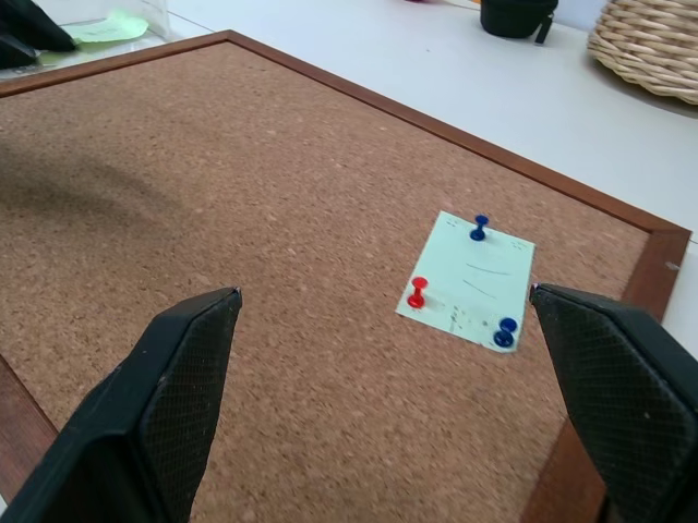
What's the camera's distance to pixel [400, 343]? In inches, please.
6.6
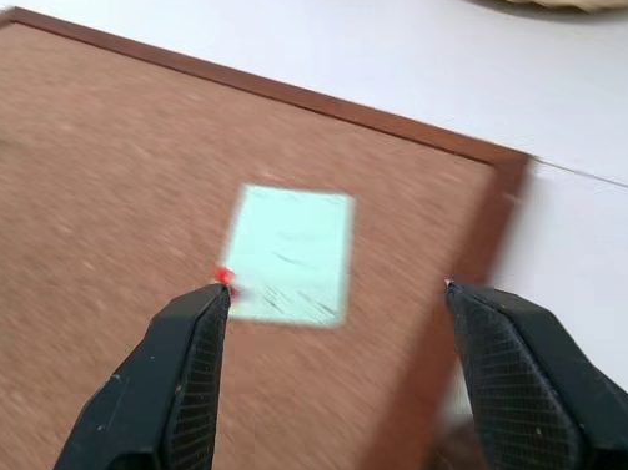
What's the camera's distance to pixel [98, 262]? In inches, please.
7.6
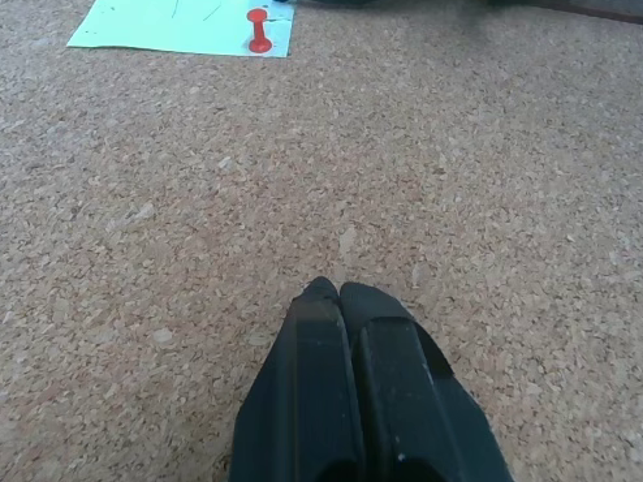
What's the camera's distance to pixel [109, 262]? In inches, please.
4.4
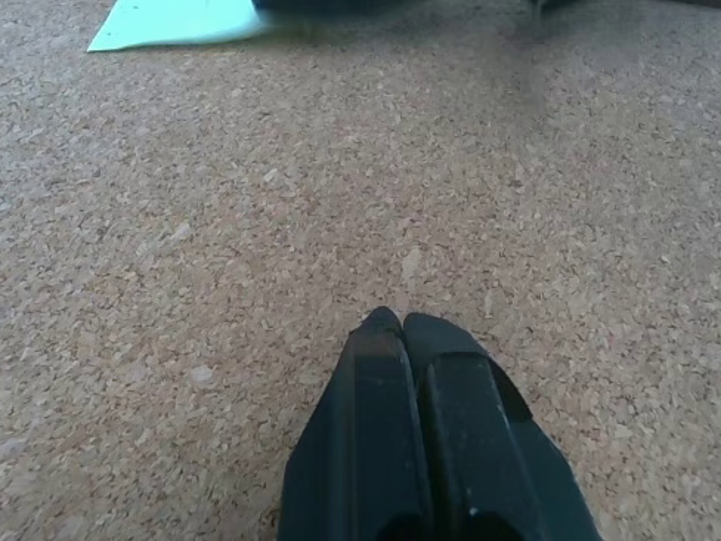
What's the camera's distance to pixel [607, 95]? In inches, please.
6.3
